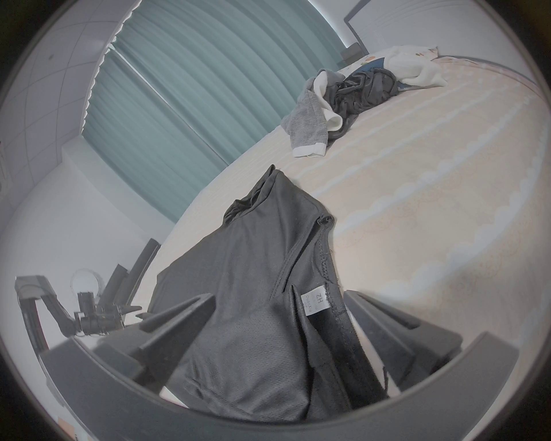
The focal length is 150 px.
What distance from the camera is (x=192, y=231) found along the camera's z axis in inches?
21.78

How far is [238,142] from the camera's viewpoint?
1471 mm

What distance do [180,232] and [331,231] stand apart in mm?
834

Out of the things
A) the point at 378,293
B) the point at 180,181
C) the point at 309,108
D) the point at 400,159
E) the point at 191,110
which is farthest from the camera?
the point at 180,181

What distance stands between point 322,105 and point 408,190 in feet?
0.821

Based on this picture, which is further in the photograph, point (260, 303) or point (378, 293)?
point (260, 303)

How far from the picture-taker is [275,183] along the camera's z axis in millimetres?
243

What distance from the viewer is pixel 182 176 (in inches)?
68.53

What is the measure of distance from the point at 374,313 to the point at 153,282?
79.9 cm

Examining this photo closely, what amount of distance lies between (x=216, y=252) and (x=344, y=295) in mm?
246

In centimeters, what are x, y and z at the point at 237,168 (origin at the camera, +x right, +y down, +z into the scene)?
(-21.3, -29.8, 81.0)

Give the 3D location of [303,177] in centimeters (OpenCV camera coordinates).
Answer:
(4.9, -7.6, 25.5)

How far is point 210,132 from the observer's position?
1.386 metres

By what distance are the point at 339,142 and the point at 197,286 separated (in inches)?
14.98

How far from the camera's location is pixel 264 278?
16.0cm

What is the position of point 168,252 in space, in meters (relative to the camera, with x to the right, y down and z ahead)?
(-0.550, 0.165, 0.657)

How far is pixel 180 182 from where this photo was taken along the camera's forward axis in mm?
1803

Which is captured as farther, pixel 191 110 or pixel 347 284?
pixel 191 110

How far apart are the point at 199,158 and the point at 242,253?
1787 millimetres

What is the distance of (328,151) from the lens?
25.8 centimetres

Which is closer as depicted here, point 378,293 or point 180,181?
point 378,293

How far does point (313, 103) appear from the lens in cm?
24.3

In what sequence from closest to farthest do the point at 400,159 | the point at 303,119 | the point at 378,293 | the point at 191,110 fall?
the point at 378,293 < the point at 400,159 < the point at 303,119 < the point at 191,110
